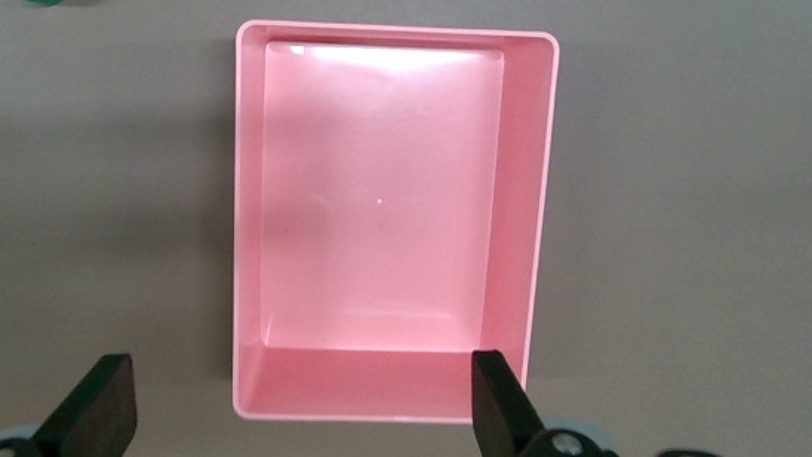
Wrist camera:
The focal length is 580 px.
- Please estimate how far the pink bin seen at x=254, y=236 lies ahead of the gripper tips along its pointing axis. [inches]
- Approx. 13.5 in.
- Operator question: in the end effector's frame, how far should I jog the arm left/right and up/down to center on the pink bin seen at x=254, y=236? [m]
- Left 0.063 m, then down 0.056 m.
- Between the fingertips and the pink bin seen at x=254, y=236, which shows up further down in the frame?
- The fingertips.
